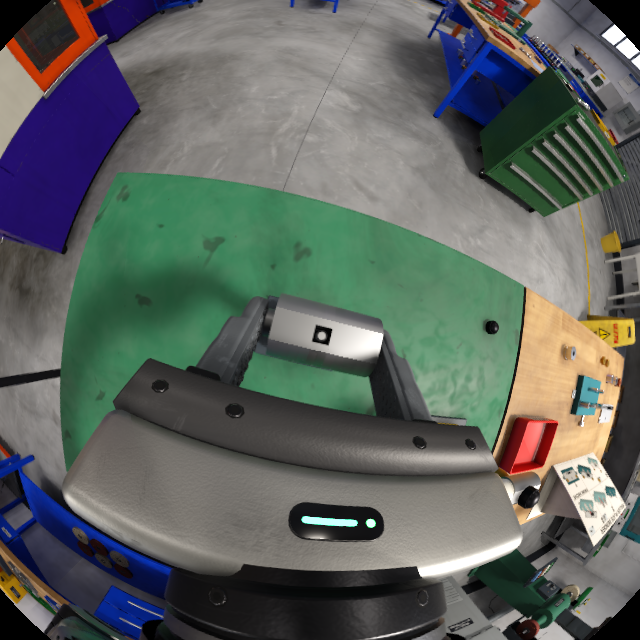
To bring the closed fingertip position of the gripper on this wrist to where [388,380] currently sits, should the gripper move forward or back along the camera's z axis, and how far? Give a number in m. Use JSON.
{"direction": "back", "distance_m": 0.041}

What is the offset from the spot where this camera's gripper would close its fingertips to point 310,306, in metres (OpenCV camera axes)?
(-0.004, -0.011, -0.021)

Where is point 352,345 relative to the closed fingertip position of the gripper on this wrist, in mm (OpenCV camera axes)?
(18, 9, -24)

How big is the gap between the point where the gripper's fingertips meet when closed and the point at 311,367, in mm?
200

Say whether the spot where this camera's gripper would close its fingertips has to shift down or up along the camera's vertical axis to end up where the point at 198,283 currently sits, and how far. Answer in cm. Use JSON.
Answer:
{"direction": "up", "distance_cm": 5.6}

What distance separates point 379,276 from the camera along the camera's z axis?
36.2cm

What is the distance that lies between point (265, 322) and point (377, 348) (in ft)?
0.201

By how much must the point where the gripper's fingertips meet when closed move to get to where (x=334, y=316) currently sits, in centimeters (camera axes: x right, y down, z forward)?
(0.8, -0.6, -2.2)

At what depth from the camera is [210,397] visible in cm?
5.7

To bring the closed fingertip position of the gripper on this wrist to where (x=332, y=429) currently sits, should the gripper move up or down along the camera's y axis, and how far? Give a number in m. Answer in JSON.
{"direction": "down", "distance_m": 0.023}

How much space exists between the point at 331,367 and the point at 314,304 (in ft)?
0.115

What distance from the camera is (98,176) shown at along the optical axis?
1012mm

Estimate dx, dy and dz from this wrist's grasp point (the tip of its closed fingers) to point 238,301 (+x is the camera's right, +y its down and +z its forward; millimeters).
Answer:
(-112, -30, 182)

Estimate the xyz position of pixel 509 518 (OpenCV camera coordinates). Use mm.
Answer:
(50, 53, 38)

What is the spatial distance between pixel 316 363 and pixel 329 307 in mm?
31

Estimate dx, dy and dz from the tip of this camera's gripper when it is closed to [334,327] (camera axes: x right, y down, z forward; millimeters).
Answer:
(8, 0, -24)

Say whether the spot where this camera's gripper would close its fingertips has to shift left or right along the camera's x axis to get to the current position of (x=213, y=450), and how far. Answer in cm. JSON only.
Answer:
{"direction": "left", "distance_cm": 2.1}

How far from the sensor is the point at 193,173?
1105mm

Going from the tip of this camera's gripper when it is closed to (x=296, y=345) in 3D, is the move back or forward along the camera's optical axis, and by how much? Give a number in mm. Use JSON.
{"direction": "back", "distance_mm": 27}

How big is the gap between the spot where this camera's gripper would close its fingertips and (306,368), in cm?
20.0
